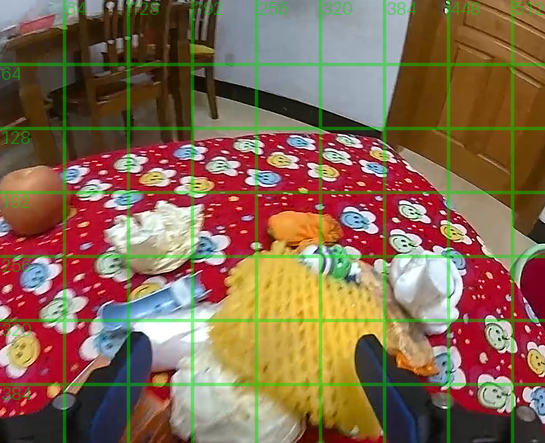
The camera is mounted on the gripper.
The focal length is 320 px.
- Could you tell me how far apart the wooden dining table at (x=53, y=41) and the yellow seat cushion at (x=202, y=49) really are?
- 34.2 inches.
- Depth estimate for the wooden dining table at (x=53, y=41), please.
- 28.7 inches.
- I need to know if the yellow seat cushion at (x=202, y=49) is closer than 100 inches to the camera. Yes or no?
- Yes.
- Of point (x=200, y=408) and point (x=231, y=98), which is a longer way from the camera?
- Point (x=231, y=98).
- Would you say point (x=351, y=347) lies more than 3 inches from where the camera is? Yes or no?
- Yes.
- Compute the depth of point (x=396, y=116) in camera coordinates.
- 60.1 inches.
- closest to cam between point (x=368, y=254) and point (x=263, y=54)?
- Point (x=368, y=254).
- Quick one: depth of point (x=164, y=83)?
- 46.0 inches.
